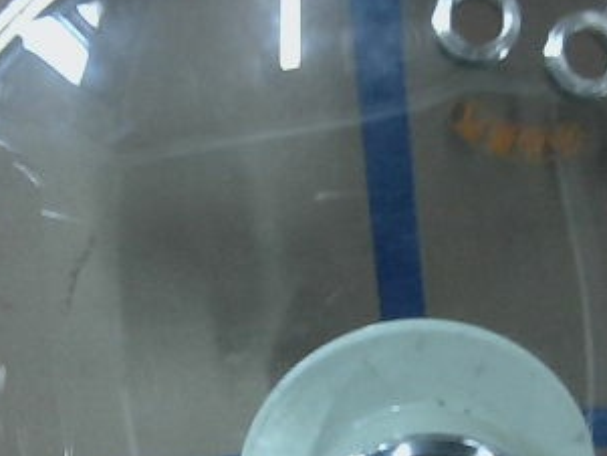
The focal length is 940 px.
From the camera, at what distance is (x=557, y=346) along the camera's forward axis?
20.9 cm

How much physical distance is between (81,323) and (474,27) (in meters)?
0.10

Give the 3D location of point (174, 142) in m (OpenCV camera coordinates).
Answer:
(-0.027, -0.018, 0.201)

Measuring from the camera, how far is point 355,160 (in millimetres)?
201

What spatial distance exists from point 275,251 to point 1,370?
0.07 meters

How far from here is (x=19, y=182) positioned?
0.20 meters

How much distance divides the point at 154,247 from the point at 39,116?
0.116 ft

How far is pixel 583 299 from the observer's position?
206 mm

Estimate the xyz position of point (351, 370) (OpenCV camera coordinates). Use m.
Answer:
(0.009, 0.026, 0.168)

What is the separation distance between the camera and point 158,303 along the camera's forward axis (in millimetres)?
208

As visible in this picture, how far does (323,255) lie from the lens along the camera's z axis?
20.5cm

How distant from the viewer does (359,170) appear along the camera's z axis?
20.2cm

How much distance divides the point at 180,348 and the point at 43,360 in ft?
0.10

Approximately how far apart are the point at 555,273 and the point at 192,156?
0.08 metres

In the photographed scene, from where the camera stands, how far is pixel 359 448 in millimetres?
153

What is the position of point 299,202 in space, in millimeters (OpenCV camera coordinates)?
(-1, -5, 203)

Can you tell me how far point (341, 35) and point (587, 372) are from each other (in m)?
0.09

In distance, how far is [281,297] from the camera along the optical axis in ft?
0.68
